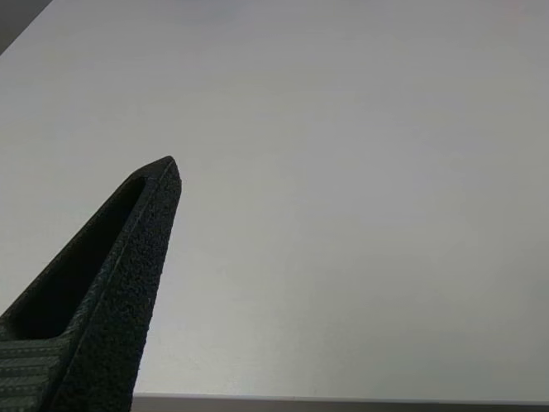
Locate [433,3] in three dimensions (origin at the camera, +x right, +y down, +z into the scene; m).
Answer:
(0.129, -0.164, 0.413)

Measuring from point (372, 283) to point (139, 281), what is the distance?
0.16 meters

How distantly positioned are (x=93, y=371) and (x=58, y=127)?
0.30 meters

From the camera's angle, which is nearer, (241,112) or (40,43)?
(241,112)

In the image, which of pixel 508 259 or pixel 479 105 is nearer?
pixel 508 259

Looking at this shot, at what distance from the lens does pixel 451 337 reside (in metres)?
0.22

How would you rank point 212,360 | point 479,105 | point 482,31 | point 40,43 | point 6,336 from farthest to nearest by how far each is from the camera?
point 40,43, point 482,31, point 479,105, point 212,360, point 6,336

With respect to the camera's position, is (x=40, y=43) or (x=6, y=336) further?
(x=40, y=43)

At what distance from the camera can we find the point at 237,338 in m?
0.23

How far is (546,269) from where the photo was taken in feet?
0.76

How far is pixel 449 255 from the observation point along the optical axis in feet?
0.80

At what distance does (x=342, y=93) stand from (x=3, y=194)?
20.4cm

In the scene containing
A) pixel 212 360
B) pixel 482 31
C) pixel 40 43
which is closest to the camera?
pixel 212 360

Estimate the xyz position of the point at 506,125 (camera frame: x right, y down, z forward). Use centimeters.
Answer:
(13.9, -4.8, 30.2)

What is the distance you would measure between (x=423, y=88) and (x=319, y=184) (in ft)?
0.36

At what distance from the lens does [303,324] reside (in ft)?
0.76

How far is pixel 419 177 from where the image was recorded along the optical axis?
0.927 ft

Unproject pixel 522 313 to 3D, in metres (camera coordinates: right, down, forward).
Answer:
(0.107, 0.047, 0.218)

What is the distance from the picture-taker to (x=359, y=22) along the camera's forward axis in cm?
40.4

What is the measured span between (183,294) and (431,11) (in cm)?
29.7

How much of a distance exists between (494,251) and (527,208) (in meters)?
0.04

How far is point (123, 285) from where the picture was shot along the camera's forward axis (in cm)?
9.6

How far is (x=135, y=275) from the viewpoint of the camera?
0.329ft
